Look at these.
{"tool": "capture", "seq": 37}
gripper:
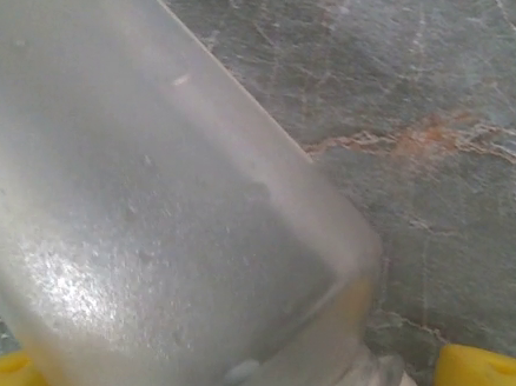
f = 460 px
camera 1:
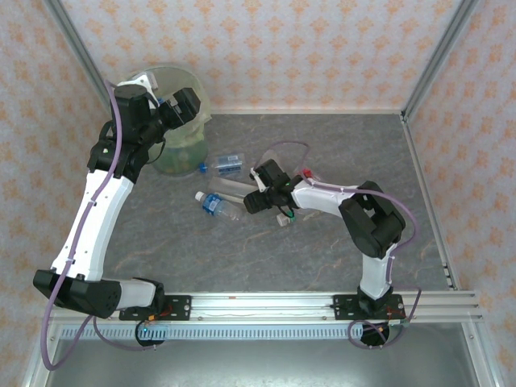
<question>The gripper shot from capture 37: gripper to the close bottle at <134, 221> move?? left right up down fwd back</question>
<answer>1.8 centimetres left, 4.0 centimetres up, 1.0 centimetres back.</answer>
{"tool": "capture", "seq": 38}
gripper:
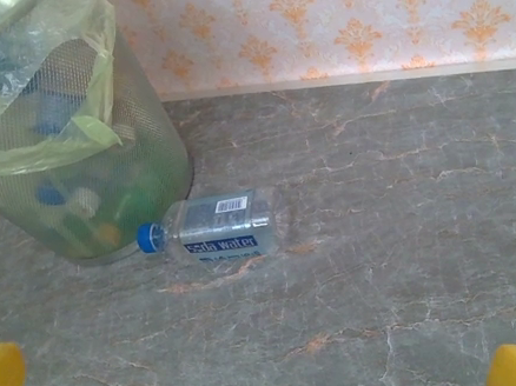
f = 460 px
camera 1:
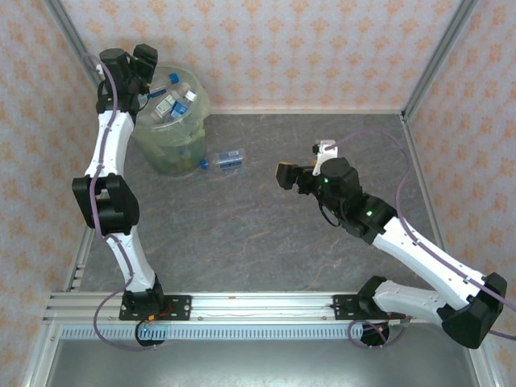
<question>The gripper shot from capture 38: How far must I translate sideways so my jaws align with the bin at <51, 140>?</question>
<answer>17.4 centimetres left.</answer>
